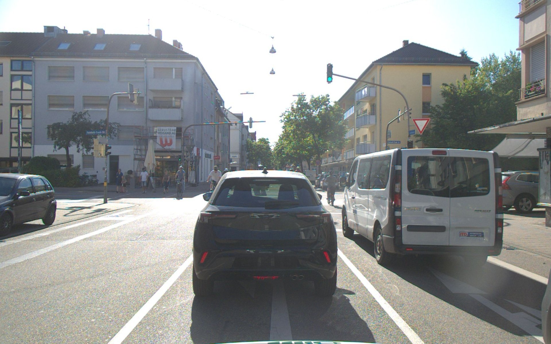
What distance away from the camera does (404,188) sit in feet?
23.9

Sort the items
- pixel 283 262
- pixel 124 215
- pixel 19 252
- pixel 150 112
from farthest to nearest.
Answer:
pixel 150 112 > pixel 124 215 > pixel 19 252 > pixel 283 262

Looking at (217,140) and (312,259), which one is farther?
(217,140)

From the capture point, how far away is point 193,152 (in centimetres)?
4658

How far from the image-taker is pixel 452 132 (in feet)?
134

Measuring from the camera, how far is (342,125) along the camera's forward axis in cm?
5782

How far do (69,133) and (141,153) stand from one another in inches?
370

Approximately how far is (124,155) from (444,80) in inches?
1307

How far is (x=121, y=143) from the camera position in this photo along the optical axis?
1830 inches

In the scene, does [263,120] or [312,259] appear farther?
[263,120]

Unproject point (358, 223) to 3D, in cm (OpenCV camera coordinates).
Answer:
(169, 111, 999)

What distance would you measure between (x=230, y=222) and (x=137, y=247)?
495 cm

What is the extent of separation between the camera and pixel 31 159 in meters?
46.2

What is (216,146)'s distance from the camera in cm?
6620

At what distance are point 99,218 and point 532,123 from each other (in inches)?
549

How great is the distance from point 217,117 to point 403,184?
60.7 meters

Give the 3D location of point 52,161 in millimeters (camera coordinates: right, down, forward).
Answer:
(-20569, -652, 41816)

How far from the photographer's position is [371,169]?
905cm

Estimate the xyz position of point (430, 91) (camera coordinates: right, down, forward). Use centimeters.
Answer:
(1534, -762, 4723)

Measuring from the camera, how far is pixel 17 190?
1191cm

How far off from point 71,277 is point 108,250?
2396mm

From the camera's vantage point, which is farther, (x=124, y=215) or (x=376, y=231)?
(x=124, y=215)

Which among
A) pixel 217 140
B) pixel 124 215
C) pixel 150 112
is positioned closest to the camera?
pixel 124 215
